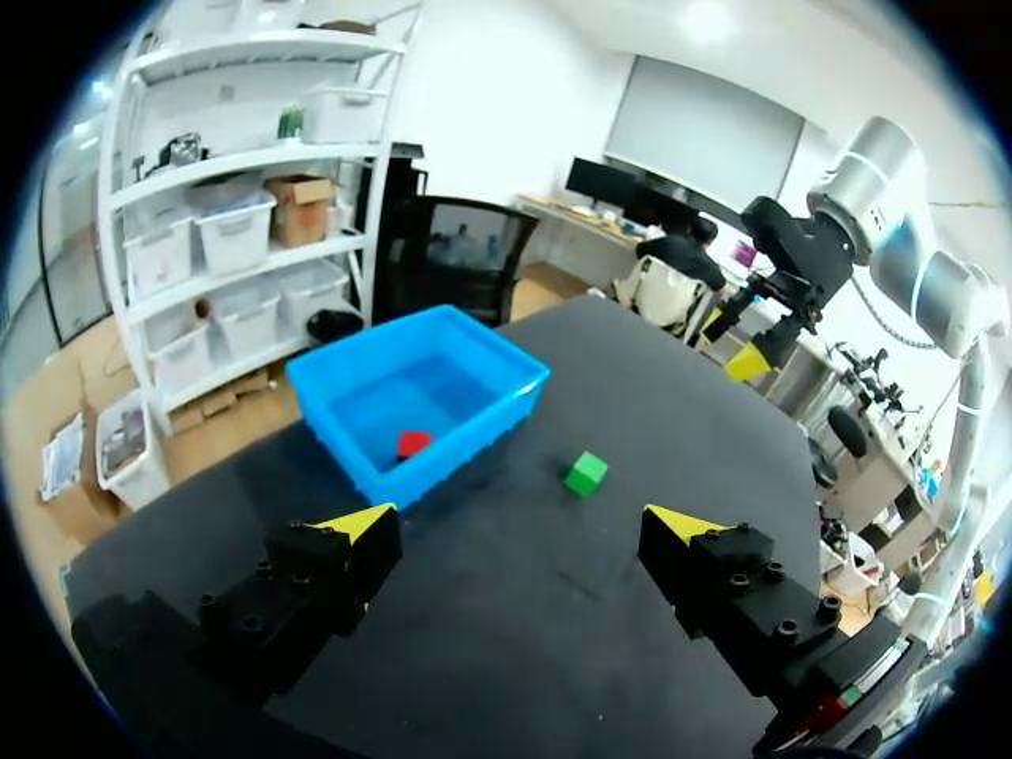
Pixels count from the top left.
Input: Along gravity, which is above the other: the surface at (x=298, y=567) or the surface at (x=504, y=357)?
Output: The surface at (x=298, y=567).
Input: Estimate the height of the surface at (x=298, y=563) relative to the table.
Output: Approximately 19.1 centimeters.
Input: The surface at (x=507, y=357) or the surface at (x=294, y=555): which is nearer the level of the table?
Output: The surface at (x=507, y=357).
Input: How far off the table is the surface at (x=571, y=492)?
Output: Approximately 0.0 centimeters.
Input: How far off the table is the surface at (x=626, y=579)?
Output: Approximately 0.0 centimeters.
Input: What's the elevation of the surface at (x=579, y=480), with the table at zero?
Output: Approximately 1.6 centimeters.
